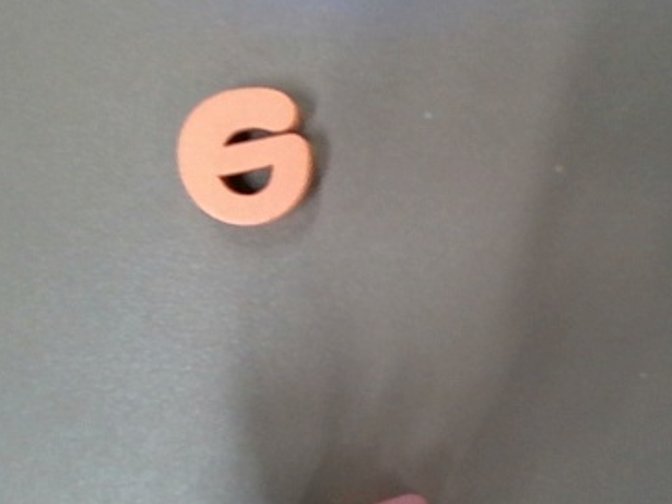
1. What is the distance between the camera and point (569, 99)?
Approximately 14.0 cm
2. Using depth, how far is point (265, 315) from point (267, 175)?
Approximately 2.9 cm
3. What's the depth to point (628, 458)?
Approximately 14.3 cm
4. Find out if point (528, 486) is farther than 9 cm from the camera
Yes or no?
Yes
